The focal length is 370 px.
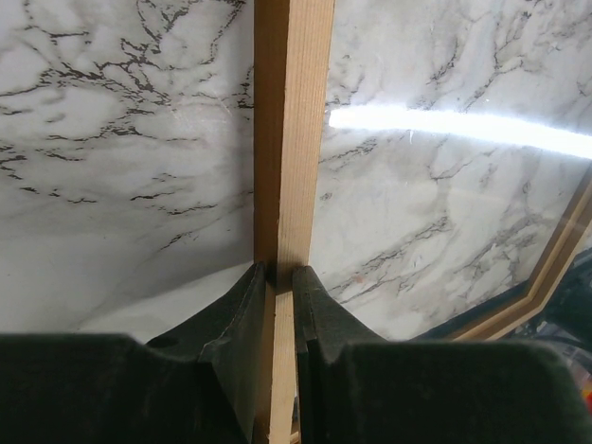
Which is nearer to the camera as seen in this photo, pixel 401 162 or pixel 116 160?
pixel 116 160

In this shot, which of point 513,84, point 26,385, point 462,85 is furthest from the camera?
point 513,84

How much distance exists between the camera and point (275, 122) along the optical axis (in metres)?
0.119

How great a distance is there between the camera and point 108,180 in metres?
0.112

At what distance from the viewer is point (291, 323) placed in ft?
0.545

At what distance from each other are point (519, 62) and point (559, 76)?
0.048 m

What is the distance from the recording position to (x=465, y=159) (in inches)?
8.20

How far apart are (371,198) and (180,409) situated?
0.484 ft

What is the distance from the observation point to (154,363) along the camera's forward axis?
0.130 ft

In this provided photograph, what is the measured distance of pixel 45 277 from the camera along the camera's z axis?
0.383 ft

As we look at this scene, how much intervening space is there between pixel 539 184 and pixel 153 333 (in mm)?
283

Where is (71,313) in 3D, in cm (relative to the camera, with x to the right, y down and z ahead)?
(-7.8, 3.2, 12.8)

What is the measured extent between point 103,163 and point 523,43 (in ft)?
0.655

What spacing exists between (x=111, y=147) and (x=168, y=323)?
0.078 metres

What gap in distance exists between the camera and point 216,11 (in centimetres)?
10.5

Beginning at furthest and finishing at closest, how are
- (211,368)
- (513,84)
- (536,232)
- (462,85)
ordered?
(536,232) → (513,84) → (462,85) → (211,368)

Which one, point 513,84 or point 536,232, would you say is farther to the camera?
point 536,232

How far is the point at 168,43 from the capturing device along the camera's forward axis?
0.337 ft

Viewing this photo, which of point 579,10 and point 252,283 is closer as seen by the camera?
point 252,283

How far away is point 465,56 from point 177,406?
0.180m

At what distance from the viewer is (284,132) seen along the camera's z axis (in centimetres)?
11.7

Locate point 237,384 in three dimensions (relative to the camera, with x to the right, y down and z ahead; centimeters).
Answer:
(-1.2, 3.3, 7.5)

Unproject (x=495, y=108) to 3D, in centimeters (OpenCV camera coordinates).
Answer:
(10.8, -6.1, 19.9)
